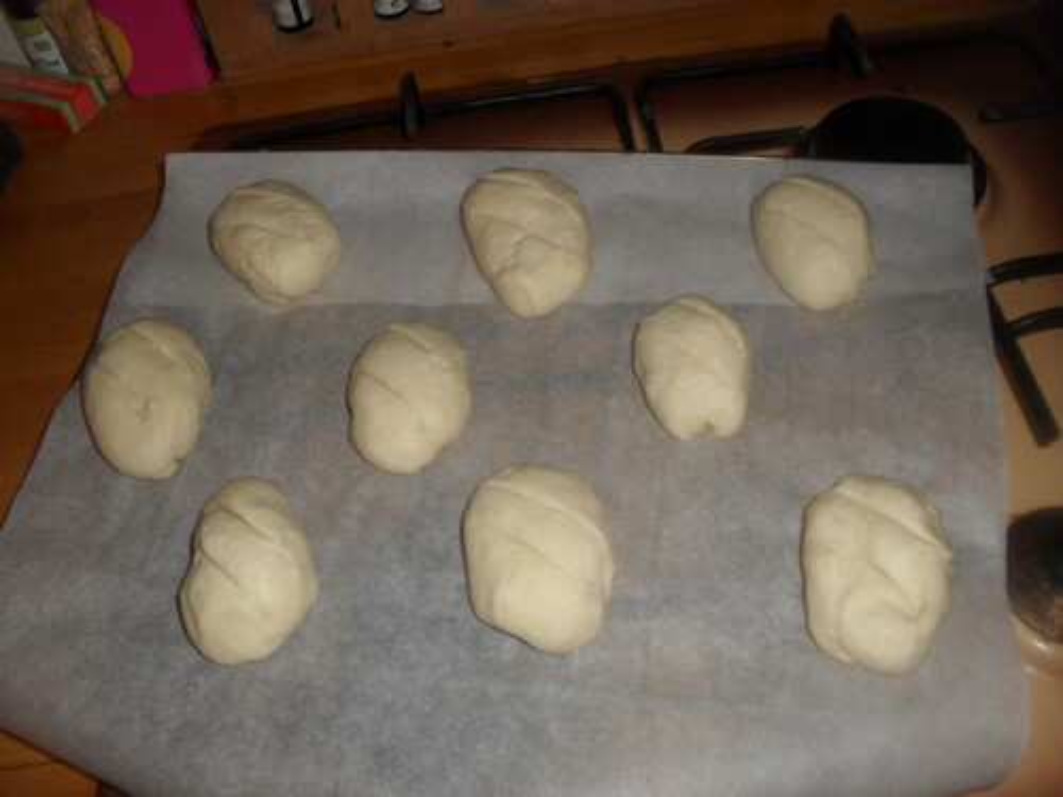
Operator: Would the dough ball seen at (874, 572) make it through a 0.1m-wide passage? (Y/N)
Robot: Y.
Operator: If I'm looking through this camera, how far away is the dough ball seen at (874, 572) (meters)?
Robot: 0.497
